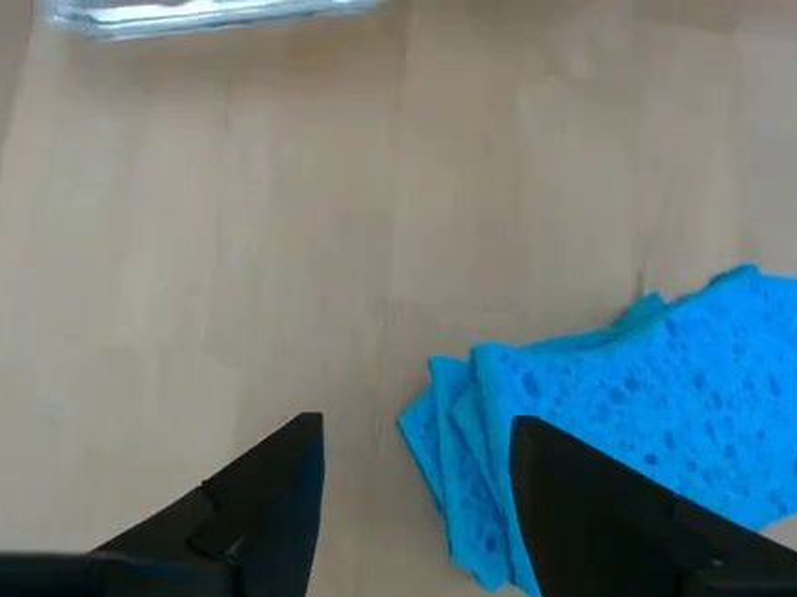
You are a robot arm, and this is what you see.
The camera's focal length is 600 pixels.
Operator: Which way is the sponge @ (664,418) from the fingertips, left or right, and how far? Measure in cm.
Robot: right 6
